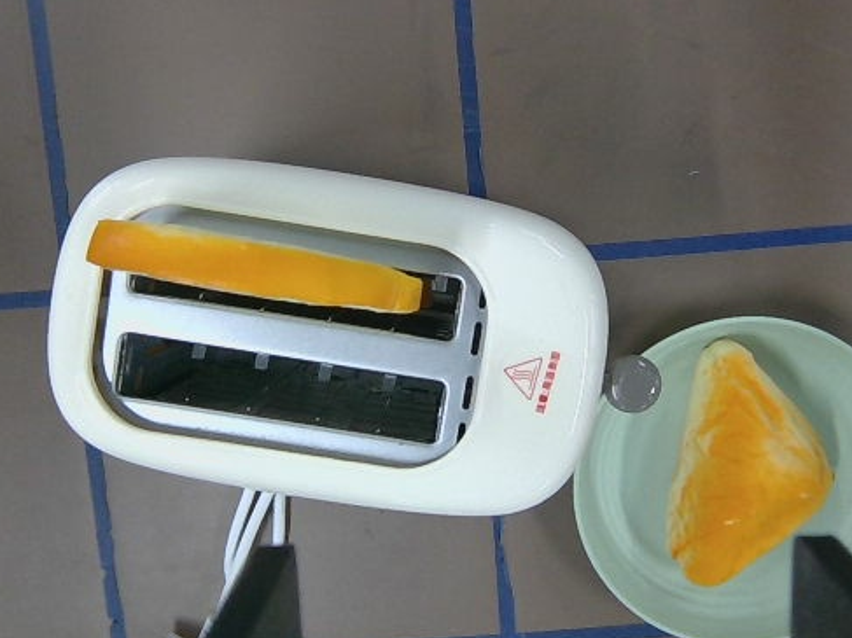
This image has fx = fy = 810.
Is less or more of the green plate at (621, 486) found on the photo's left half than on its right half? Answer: Less
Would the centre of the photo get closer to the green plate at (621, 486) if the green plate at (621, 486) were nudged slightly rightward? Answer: No
